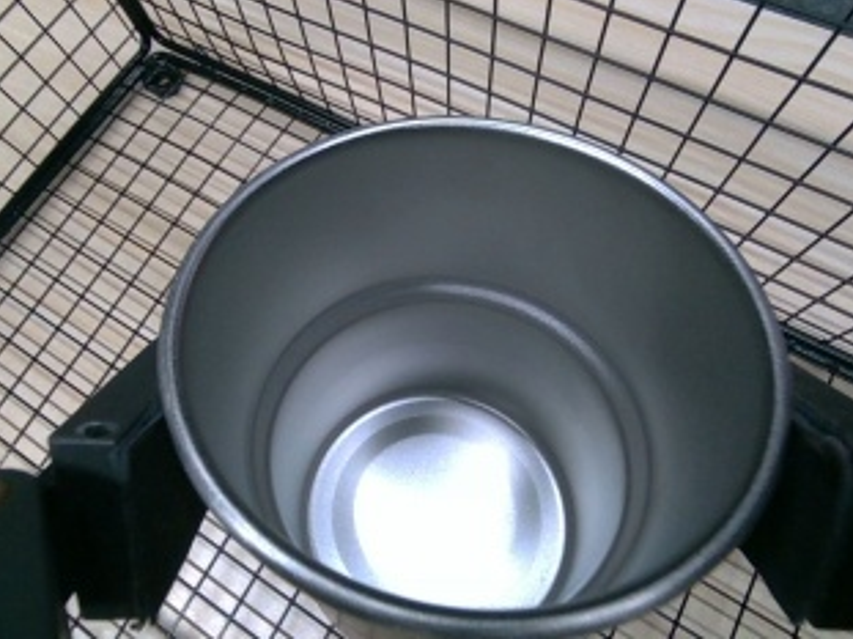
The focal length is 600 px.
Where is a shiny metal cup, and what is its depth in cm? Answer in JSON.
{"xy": [475, 366], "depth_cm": 12.1}
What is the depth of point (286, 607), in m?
0.17
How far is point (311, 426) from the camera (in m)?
0.12
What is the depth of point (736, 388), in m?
0.07
